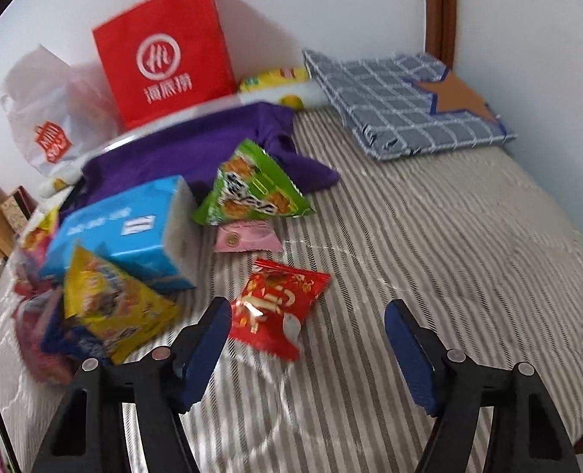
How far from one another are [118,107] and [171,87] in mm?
123

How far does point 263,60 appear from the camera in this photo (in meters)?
0.460

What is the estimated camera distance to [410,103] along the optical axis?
0.315 metres

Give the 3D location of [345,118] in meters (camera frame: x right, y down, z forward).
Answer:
(0.067, -0.151, 0.306)

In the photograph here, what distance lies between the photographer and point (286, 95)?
37.2 cm

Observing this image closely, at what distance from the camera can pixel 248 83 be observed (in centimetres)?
42.0

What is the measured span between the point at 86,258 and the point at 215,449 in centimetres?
13.7

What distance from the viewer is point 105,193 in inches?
12.41

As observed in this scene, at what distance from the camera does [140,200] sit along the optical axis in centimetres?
17.5

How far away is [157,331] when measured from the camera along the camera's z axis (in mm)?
162

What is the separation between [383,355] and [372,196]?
0.142 m

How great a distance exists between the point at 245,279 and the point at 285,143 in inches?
5.97

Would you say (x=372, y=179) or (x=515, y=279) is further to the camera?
(x=372, y=179)

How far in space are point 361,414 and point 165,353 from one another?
105mm

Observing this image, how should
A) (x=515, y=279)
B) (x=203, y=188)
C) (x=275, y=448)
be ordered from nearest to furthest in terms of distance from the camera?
(x=275, y=448) → (x=515, y=279) → (x=203, y=188)

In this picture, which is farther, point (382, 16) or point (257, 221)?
point (382, 16)

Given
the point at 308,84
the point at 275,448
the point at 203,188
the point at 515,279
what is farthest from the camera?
the point at 308,84

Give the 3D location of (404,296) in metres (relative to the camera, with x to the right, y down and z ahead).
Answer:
(0.073, 0.039, 0.156)

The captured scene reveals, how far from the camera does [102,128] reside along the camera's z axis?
1.278ft

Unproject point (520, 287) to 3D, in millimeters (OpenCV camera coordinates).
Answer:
(172, 39, 139)

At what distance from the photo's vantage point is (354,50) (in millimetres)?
457

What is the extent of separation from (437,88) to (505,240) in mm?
310
